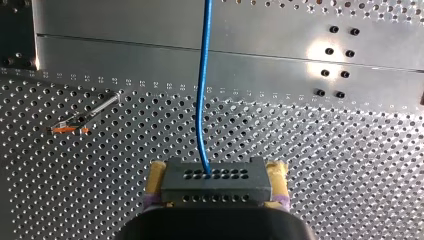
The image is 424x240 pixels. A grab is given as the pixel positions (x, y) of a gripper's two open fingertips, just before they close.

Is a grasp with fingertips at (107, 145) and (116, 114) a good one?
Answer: No

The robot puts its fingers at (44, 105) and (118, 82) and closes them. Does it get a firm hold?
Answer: No

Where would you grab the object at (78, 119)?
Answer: [[76, 108], [80, 134]]

